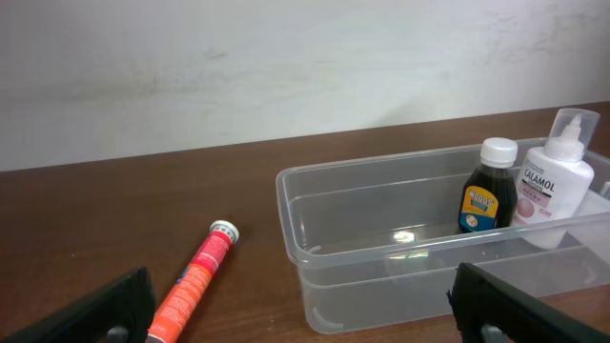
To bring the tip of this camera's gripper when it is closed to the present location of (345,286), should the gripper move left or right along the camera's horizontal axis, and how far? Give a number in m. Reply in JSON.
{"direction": "right", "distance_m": 0.030}

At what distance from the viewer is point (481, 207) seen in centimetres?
32.6

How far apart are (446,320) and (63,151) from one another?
26.89 inches

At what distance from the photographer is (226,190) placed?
476 mm

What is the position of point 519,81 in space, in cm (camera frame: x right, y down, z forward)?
(46.9, -20.1, 67.3)

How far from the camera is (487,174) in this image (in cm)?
31.3

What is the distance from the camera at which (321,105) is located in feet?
2.041

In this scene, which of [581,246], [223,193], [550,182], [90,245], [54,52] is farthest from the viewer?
[54,52]

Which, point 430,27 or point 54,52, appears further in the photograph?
point 430,27

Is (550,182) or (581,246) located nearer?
(581,246)

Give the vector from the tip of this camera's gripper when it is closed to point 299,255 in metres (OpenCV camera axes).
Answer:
(-0.003, 0.022, 0.113)

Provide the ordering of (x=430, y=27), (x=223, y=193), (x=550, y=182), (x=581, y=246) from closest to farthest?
1. (x=581, y=246)
2. (x=550, y=182)
3. (x=223, y=193)
4. (x=430, y=27)

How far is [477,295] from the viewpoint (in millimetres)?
83

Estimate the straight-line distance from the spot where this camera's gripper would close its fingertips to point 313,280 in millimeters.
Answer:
131

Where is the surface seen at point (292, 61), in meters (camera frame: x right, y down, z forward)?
(-0.026, -0.207, 0.575)

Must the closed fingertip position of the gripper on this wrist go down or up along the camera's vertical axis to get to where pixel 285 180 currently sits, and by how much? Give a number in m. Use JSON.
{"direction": "up", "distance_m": 0.026}

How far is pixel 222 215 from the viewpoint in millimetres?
420

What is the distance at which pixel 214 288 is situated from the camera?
31.3 cm

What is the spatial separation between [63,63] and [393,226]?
1.932 feet

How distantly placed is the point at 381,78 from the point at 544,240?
0.450m

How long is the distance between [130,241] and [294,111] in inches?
14.59

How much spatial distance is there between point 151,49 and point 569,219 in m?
0.606

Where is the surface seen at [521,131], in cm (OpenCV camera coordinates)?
(42.5, -8.1, 60.5)

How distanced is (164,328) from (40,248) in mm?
254

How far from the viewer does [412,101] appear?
0.652 meters

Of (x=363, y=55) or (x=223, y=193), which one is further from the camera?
(x=363, y=55)

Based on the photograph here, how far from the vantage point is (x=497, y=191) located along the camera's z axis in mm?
311
